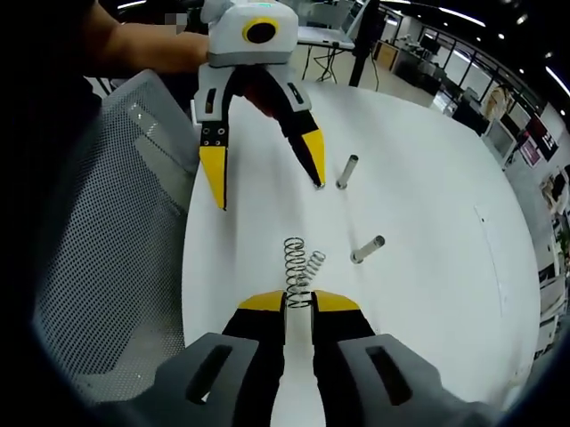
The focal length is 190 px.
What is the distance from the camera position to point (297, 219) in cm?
23.2

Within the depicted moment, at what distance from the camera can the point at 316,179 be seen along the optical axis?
15.8 centimetres

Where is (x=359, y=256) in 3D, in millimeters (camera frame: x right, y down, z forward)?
(74, 50, 196)

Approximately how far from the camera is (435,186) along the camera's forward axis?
0.296 metres

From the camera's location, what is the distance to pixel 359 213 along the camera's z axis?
0.801 feet

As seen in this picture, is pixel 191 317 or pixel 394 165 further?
pixel 394 165

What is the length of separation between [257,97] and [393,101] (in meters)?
0.531

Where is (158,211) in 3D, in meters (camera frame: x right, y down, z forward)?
(-0.183, 0.000, 0.212)

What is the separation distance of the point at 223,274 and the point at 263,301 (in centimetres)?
11.2

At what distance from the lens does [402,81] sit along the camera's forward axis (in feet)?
10.807

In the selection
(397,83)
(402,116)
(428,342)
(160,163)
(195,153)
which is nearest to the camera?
(428,342)

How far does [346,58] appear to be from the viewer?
2.974m

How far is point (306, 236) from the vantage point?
22.2 cm

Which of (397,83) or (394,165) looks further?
(397,83)

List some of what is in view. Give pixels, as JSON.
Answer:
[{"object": "pinched spring", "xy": [294, 268]}]

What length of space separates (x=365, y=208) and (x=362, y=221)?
0.89 inches

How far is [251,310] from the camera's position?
0.083 meters

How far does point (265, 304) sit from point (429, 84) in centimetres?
562.4
